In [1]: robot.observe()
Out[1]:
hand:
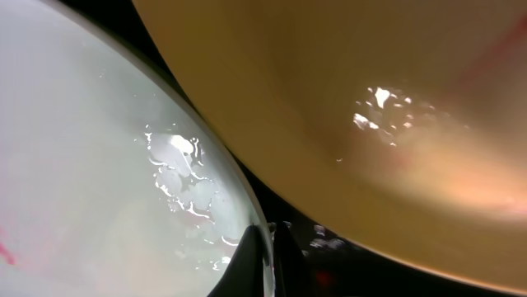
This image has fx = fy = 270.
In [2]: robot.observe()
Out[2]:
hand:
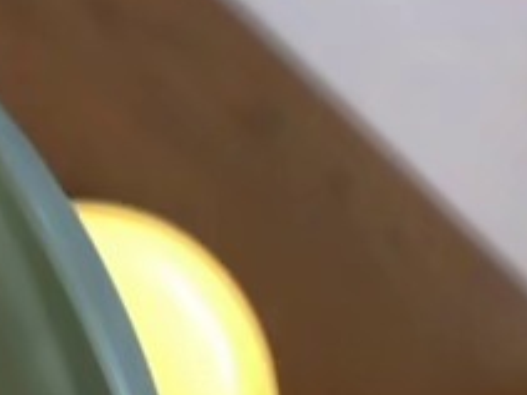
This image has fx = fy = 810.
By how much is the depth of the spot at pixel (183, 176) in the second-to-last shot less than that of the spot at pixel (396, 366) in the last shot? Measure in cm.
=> 49.7 centimetres
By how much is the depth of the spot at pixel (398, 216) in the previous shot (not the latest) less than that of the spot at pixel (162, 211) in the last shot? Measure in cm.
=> 37.5 centimetres
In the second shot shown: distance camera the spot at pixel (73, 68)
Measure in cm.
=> 45.5 centimetres
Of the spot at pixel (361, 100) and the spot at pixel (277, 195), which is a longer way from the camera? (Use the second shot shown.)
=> the spot at pixel (361, 100)
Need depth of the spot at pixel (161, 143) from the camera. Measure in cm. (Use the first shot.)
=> 9.5 centimetres
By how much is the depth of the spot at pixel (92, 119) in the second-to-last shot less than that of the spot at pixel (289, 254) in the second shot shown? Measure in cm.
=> 45.3 centimetres
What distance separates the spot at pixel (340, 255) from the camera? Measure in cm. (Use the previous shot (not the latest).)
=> 10.7 centimetres
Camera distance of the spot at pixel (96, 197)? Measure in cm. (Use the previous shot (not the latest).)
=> 11.1 centimetres
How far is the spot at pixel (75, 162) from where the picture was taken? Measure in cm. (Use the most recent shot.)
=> 43.1 centimetres
